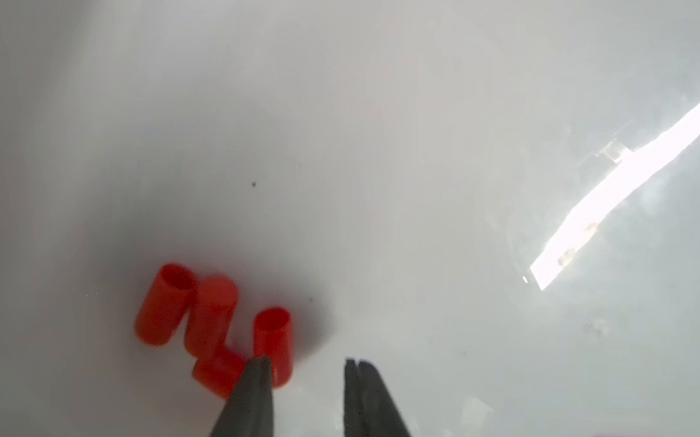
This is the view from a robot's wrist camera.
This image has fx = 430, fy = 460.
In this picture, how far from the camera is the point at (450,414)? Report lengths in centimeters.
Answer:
12 centimetres
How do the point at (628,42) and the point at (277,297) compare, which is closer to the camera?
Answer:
the point at (628,42)
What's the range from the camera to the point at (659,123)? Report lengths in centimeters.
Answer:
9 centimetres
